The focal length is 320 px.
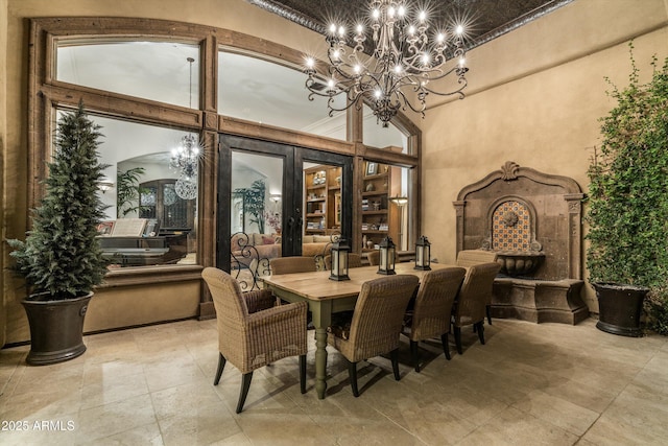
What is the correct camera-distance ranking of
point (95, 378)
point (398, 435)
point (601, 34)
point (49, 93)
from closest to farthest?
point (398, 435)
point (95, 378)
point (49, 93)
point (601, 34)

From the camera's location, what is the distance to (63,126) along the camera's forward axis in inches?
111

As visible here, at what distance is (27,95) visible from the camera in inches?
120

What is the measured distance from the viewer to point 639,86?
3.84m

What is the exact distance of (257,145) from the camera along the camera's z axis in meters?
4.33

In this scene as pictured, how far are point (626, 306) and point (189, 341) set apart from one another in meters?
4.72

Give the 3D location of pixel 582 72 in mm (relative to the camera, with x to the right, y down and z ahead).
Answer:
(3381, -2041, 4285)

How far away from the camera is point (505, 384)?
240 cm

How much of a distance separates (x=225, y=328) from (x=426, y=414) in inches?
56.6

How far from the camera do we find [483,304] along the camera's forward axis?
3107mm

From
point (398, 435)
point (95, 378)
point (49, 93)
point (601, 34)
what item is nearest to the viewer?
point (398, 435)

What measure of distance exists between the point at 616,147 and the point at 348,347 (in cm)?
416

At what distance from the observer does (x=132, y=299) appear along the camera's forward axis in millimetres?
3555

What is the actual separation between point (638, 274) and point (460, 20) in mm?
4188

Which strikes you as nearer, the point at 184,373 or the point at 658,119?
the point at 184,373

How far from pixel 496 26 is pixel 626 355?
190 inches

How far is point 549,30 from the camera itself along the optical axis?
4551 mm

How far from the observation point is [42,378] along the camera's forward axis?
241 cm

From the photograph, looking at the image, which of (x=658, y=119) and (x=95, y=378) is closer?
(x=95, y=378)

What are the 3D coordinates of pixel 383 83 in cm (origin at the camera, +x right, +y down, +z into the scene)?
(54, -151, 341)

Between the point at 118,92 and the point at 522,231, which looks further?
the point at 522,231

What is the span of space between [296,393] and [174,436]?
2.58 feet

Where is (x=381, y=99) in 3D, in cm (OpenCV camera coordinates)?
(48, -123, 316)
